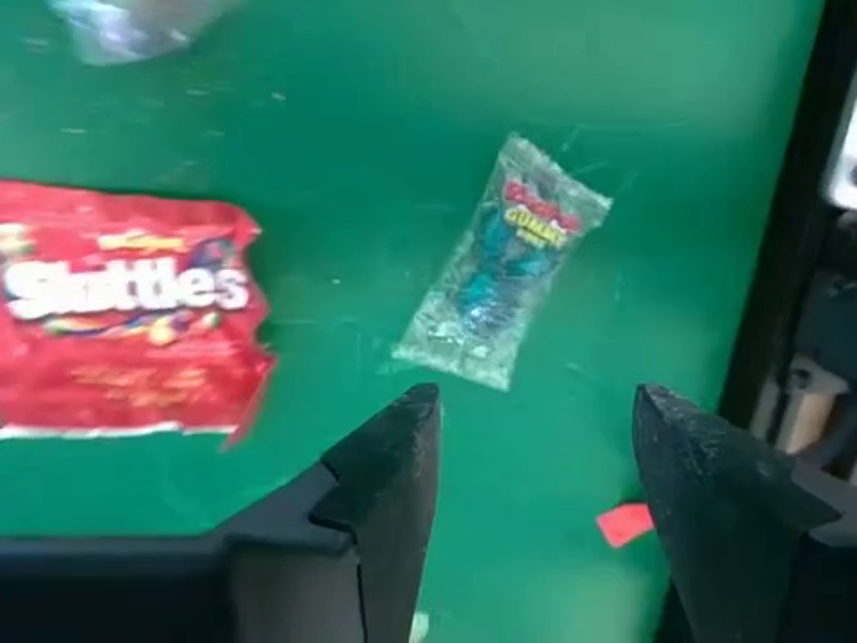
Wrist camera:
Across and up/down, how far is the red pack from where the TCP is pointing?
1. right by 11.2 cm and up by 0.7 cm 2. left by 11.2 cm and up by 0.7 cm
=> 2. left by 11.2 cm and up by 0.7 cm
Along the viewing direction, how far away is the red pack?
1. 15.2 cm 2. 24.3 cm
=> 1. 15.2 cm
